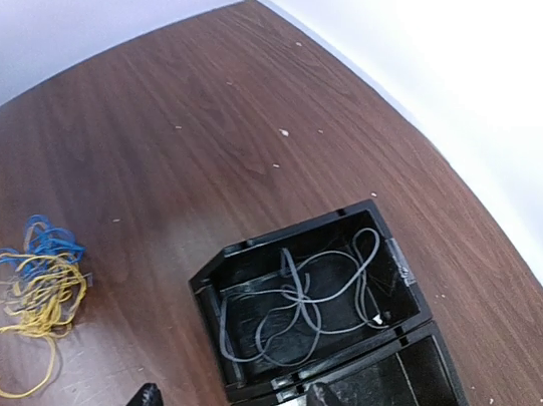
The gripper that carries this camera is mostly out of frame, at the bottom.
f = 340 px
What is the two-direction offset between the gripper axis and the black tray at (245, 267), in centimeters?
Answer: 1.3 cm right, 7.4 cm down
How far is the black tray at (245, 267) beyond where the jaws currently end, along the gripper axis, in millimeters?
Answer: 200 mm
